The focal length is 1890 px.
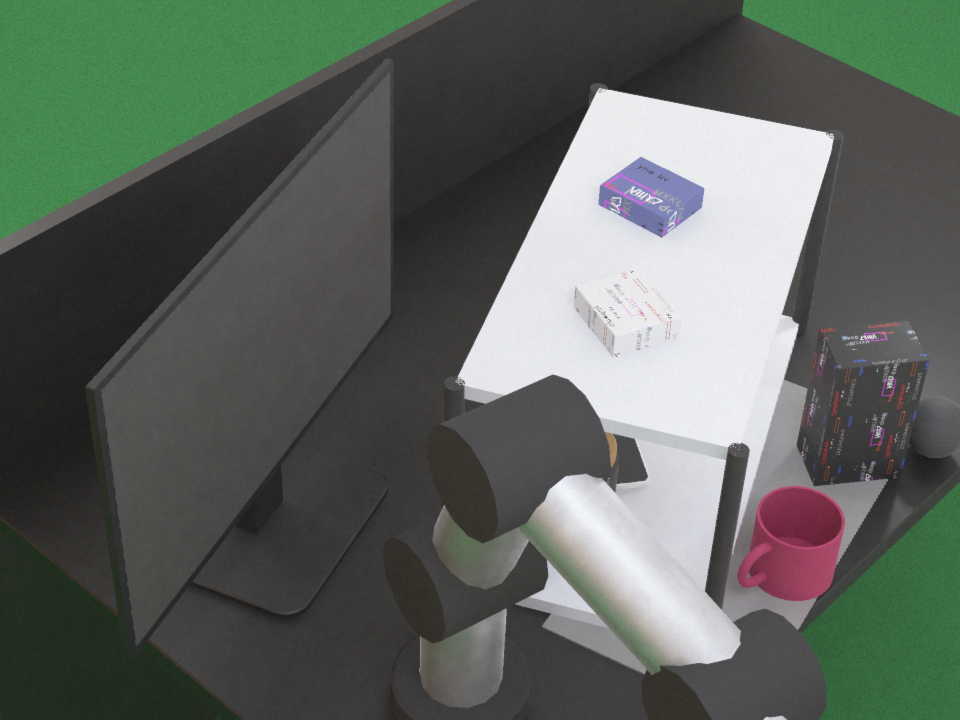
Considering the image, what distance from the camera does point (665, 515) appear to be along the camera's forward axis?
6.423 feet

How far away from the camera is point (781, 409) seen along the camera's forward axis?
83.04 inches

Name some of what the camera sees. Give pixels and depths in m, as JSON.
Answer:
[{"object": "monitor", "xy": [253, 390], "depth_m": 1.787}]

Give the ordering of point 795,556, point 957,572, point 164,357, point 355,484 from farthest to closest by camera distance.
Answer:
point 957,572 > point 355,484 > point 795,556 > point 164,357

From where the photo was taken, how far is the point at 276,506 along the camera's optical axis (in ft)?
6.419

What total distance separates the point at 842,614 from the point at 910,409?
0.868 meters

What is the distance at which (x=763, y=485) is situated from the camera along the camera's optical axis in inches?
79.45

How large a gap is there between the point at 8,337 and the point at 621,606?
30.59 inches

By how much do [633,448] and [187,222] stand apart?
542 millimetres

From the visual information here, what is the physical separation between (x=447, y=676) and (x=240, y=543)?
0.314m

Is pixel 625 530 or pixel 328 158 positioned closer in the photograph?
pixel 625 530

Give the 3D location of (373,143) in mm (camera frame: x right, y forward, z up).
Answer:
(-106, 1882, 216)

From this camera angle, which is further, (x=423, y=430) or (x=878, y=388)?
(x=423, y=430)

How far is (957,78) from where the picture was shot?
3.866 m

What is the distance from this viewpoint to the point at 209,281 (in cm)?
162.9

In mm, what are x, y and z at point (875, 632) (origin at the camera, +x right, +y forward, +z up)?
(575, 2742, -396)

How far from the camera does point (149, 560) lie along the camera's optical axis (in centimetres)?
168.3

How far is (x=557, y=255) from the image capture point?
1.859 meters
